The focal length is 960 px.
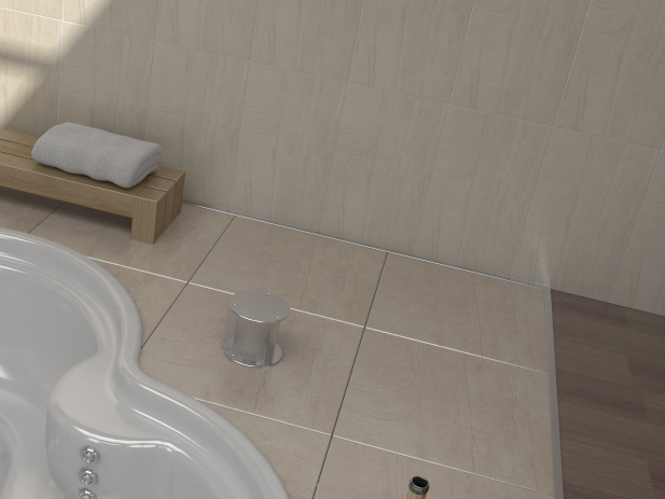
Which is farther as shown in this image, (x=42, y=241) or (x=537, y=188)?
(x=537, y=188)

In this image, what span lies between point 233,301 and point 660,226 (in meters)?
1.32

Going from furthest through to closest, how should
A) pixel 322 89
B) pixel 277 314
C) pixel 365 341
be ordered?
pixel 322 89, pixel 365 341, pixel 277 314

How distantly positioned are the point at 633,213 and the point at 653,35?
522 millimetres

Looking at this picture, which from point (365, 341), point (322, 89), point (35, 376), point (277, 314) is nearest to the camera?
point (277, 314)

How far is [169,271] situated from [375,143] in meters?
0.74

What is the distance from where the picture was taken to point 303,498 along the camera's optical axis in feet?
6.31

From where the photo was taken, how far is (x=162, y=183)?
283 centimetres

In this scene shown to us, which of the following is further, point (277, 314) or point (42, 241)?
point (42, 241)

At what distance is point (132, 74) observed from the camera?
294 cm

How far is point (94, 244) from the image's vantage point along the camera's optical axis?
2.71 m

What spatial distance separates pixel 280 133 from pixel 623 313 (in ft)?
3.83

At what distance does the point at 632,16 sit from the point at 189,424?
1.60m

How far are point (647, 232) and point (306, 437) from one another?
51.9 inches

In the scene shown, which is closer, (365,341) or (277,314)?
(277,314)

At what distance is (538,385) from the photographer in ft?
8.11

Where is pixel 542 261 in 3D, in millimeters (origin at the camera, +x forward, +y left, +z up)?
(2953, -638, -36)

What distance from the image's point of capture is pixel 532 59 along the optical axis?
2710 millimetres

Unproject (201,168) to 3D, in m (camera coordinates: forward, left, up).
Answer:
(3.03, 0.42, 0.26)

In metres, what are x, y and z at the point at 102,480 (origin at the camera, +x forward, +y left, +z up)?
(2.09, 0.51, -0.51)

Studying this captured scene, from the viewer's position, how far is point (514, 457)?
2180 millimetres

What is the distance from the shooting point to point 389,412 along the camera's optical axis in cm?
225

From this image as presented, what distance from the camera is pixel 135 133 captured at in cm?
302
